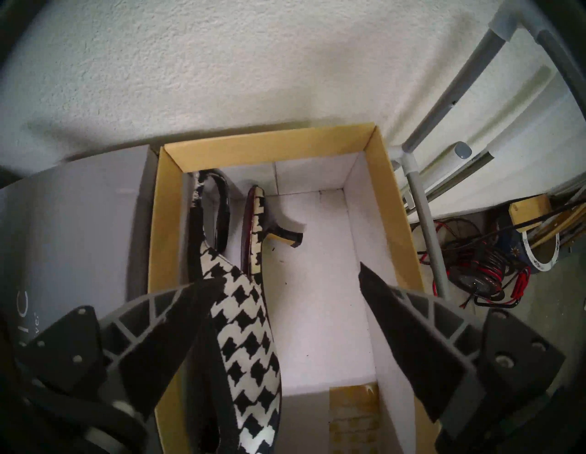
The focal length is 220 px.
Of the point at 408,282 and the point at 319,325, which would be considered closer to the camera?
the point at 408,282

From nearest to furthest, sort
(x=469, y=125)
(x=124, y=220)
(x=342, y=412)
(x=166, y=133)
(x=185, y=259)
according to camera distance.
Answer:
(x=124, y=220)
(x=185, y=259)
(x=342, y=412)
(x=166, y=133)
(x=469, y=125)

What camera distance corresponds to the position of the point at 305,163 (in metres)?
0.172

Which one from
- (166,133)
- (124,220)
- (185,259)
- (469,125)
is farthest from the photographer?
(469,125)

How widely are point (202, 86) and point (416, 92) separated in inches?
7.62

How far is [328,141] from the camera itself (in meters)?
0.146

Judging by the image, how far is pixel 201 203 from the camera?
161mm

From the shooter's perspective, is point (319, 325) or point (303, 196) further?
point (303, 196)

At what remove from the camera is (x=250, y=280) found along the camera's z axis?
0.148 metres

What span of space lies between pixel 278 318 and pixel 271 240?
7.2cm

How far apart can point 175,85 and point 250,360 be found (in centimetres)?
19.7

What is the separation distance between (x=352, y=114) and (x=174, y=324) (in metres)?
0.231

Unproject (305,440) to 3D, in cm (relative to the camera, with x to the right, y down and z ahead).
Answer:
(1.3, 18.6, 15.8)

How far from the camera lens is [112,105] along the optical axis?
15.6 cm

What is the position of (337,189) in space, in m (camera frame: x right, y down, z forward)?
(0.049, -0.034, 0.230)

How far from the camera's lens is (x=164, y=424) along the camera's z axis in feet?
0.294

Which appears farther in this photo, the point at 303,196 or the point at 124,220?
the point at 303,196

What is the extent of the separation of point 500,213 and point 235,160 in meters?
1.392

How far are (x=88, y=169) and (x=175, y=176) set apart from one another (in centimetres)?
5.4

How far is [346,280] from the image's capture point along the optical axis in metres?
0.204

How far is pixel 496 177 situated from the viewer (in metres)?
0.484

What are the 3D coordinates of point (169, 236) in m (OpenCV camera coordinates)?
(-0.073, 0.008, 0.130)

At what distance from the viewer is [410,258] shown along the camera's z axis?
12.0 cm
